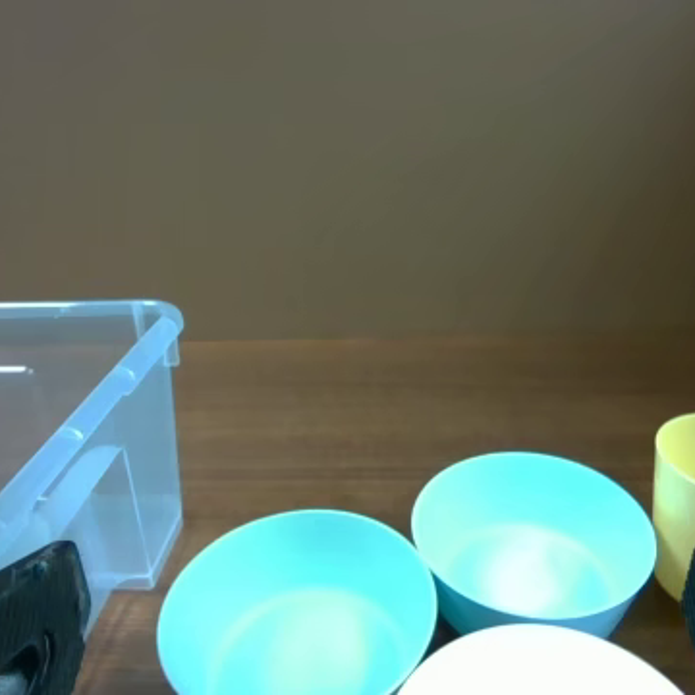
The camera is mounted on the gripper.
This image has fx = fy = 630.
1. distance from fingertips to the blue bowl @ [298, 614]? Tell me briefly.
Measured at the fingertips, my distance to the blue bowl @ [298, 614] is 9.8 inches.
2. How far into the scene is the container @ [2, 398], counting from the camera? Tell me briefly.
The container @ [2, 398] lies at roughly 14.0 inches from the camera.
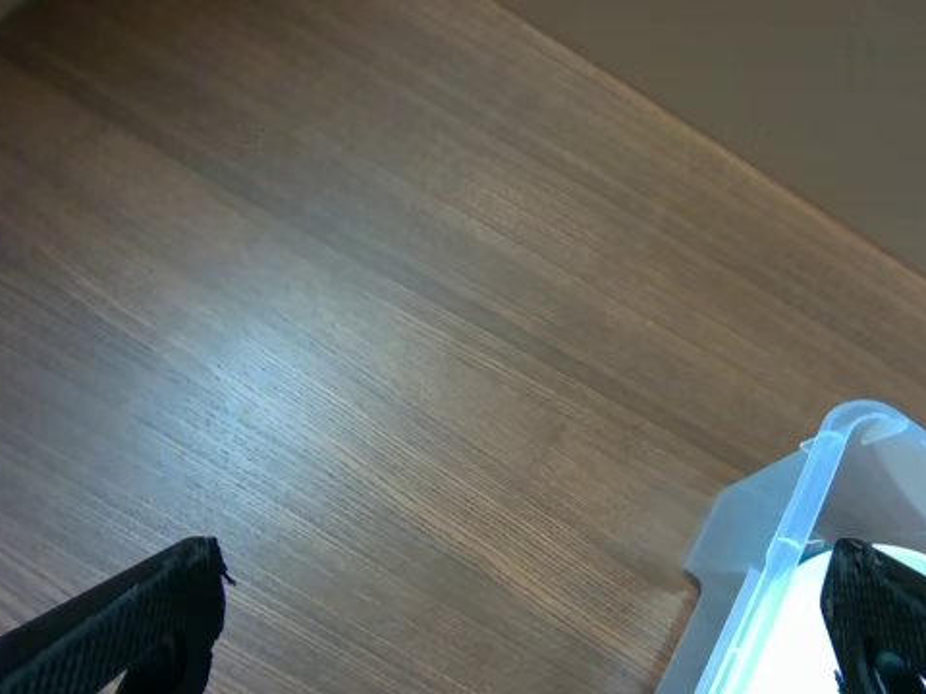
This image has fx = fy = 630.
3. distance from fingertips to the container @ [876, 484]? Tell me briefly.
Measured at the fingertips, my distance to the container @ [876, 484] is 11.8 inches.
